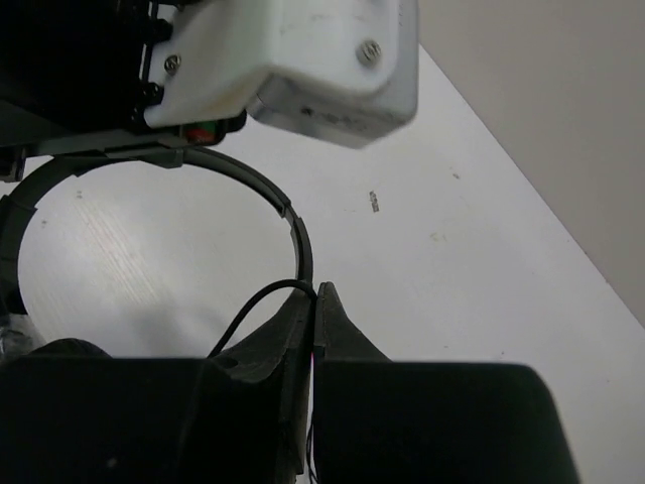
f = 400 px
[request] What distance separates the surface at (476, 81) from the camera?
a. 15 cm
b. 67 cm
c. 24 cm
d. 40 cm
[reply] b. 67 cm
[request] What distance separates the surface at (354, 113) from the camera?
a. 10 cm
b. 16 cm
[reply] a. 10 cm
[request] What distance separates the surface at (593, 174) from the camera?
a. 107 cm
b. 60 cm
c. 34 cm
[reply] b. 60 cm
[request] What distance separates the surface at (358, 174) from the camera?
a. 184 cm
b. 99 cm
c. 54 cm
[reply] c. 54 cm
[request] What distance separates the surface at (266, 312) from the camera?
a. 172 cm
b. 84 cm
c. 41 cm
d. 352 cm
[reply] c. 41 cm
